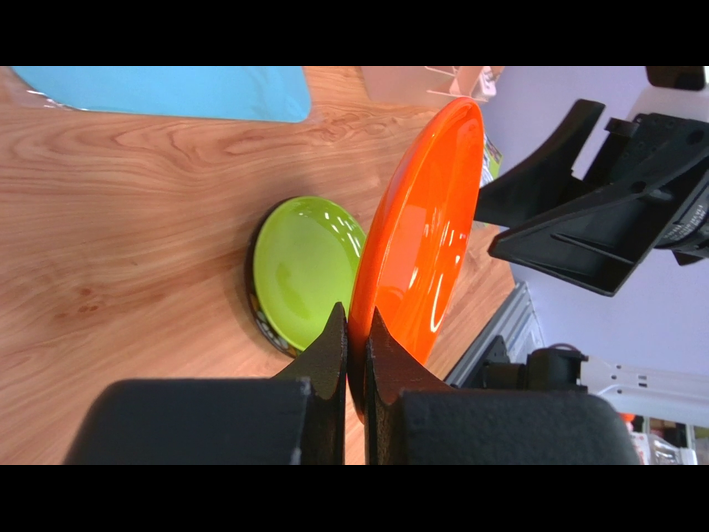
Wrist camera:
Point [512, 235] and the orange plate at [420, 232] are 55 mm apart.
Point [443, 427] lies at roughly 32 mm from the camera.
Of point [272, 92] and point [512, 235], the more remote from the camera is point [272, 92].
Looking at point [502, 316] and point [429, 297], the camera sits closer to point [429, 297].
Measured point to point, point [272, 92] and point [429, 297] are 276 mm apart.
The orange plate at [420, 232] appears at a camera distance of 200 mm.
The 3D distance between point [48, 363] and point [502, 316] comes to 662 mm.
